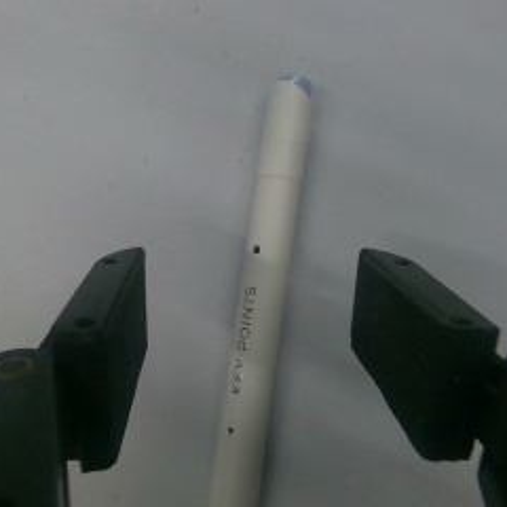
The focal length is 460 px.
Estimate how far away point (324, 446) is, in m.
0.125
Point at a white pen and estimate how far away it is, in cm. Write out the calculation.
Location: (241, 427)
Edges: (239, 289), (283, 295)
Apparent size = sqrt((283 - 239)**2 + (295 - 289)**2) = 44 px
Actual size ~ 1.1 cm
Distance from the camera = focal length * actual size / apparent size = 460 * 1.1 / 44 = 11.5 cm
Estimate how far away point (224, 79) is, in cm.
13.0
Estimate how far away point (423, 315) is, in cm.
7.3
